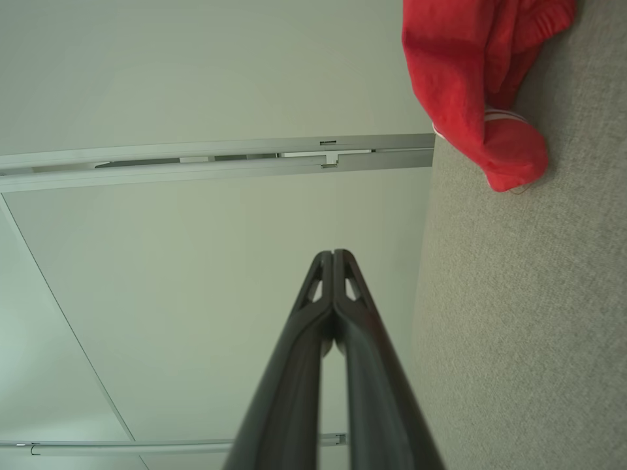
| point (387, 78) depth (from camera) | 49.6cm |
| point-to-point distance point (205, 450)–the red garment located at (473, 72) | 106.9cm |
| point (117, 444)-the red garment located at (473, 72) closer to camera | the red garment located at (473, 72) |
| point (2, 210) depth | 60.8cm |
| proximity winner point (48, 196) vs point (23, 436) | point (48, 196) |
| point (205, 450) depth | 89.1cm |
